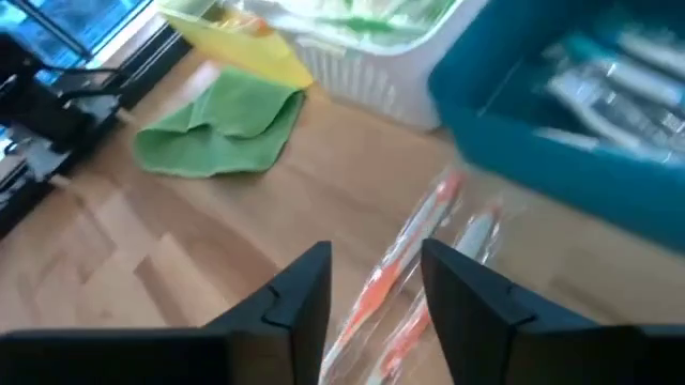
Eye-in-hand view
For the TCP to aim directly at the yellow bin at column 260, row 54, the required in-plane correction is 3.6 inches to the left and 2.5 inches up.
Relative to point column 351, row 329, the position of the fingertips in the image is higher.
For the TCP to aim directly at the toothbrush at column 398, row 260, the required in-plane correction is 0.8 inches to the right and 2.4 inches down.
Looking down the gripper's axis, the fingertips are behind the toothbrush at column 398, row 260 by 3.6 inches.
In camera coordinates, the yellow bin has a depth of 12.2 inches.
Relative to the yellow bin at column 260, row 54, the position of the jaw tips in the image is lower.
